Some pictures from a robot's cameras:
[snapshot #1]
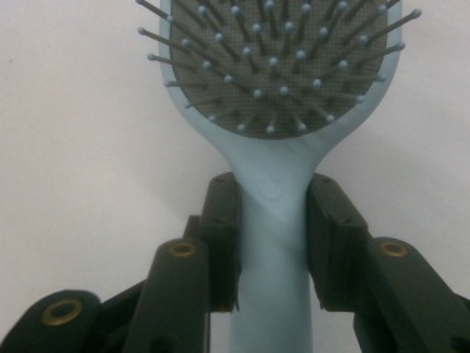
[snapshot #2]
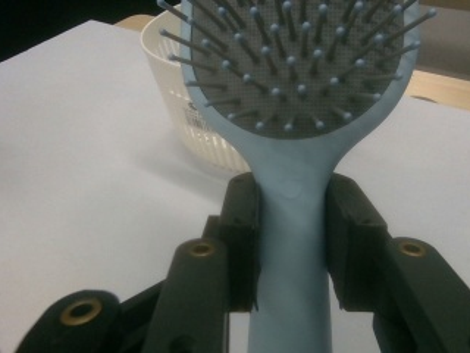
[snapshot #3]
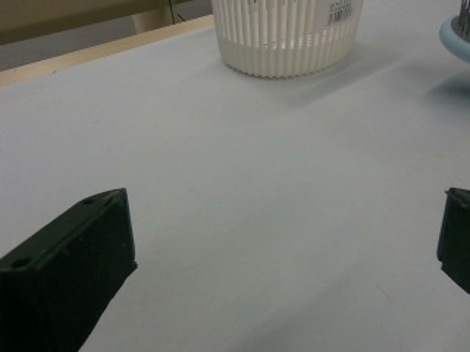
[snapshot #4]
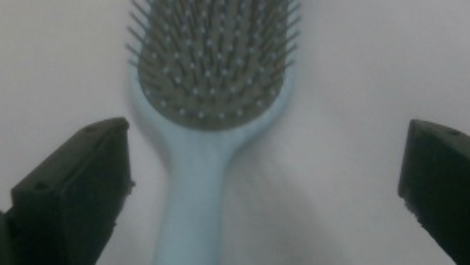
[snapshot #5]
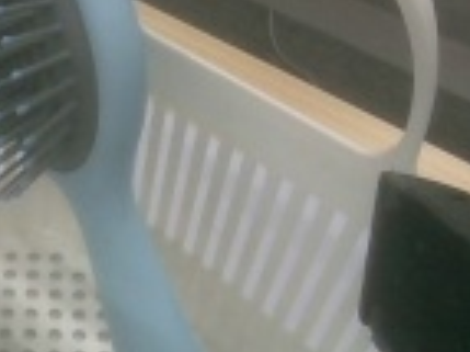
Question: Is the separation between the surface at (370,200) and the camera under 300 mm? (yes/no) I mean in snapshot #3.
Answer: yes

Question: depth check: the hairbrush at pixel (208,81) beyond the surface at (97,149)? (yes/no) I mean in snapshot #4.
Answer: yes

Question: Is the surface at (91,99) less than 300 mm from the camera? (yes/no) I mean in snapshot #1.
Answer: yes

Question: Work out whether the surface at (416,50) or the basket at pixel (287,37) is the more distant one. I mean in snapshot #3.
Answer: the surface at (416,50)

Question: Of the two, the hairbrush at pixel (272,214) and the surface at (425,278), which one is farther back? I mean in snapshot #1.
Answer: the hairbrush at pixel (272,214)

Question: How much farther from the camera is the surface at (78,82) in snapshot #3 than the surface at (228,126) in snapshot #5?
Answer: 126 mm

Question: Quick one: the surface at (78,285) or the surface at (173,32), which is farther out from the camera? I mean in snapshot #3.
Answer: the surface at (173,32)

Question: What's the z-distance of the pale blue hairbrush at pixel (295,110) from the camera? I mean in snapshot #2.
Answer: 87 mm

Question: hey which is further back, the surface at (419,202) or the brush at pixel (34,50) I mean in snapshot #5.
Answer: the brush at pixel (34,50)

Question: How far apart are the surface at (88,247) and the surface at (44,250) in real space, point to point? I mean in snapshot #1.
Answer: 22 mm

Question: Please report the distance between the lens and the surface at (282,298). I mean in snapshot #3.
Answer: 155 mm

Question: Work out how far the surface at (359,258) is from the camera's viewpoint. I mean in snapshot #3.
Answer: 167 mm

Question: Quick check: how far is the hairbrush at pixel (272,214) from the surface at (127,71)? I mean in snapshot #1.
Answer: 149 mm

